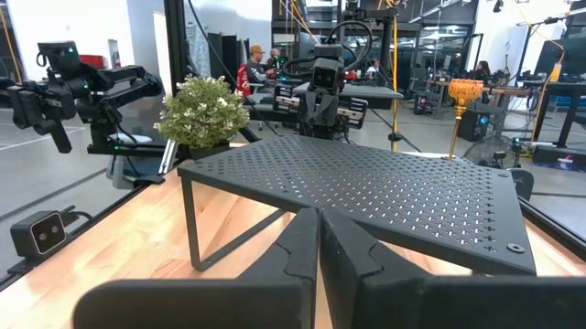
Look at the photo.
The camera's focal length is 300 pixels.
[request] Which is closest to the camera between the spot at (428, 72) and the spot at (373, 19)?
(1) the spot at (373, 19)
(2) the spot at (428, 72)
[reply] 1
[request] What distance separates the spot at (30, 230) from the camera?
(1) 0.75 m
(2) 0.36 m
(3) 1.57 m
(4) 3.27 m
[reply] 2
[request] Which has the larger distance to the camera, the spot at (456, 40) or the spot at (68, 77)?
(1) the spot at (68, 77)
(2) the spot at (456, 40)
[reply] 2
